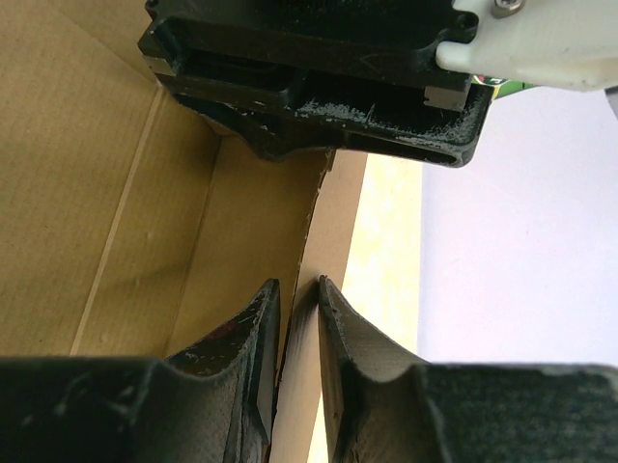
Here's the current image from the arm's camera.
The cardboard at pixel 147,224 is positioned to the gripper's left.
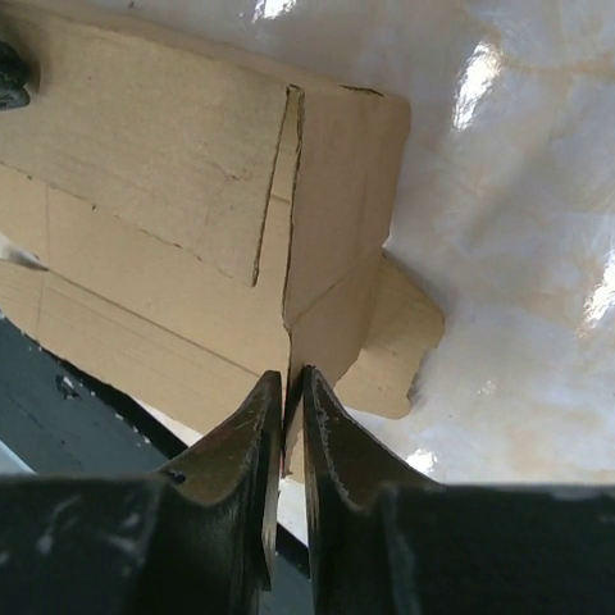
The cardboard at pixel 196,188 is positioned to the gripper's left.
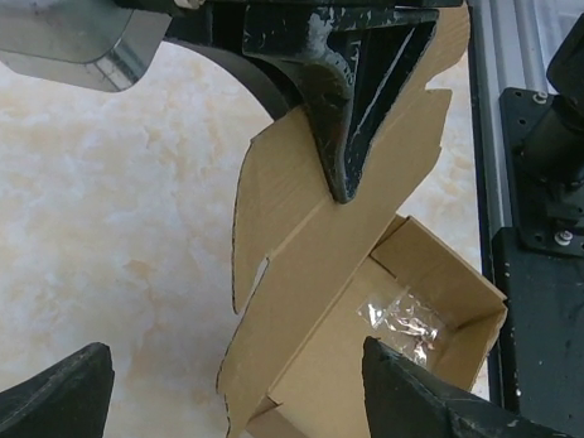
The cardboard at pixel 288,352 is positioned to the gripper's right.
